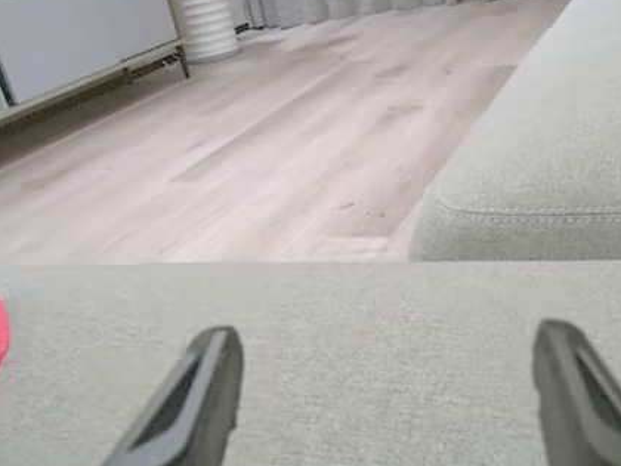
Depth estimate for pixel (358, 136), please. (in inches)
~75 inches
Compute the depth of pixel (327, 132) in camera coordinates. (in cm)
~201 centimeters
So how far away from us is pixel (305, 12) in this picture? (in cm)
~394 centimeters
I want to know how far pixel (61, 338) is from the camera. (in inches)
~15 inches
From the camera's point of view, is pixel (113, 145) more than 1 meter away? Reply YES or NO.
YES
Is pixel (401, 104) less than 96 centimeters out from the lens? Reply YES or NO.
NO
